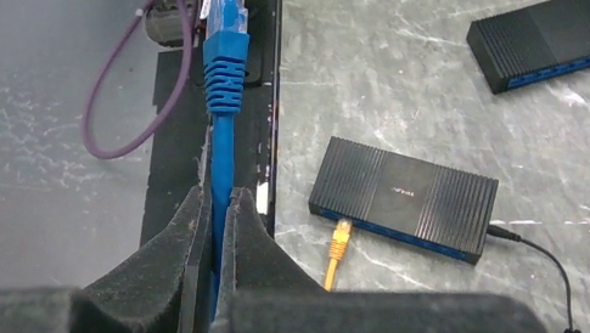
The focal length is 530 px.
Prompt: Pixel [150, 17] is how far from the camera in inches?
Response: 22.3 in.

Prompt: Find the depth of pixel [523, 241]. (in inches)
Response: 17.0 in.

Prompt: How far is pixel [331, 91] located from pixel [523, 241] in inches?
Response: 8.3 in.

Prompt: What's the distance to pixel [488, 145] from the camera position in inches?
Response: 18.9 in.

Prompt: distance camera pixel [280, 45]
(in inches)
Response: 21.5 in.

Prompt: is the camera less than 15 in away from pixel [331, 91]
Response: No.

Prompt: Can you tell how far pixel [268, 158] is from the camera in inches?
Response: 19.6 in.

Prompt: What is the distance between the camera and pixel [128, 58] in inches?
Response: 22.0 in.

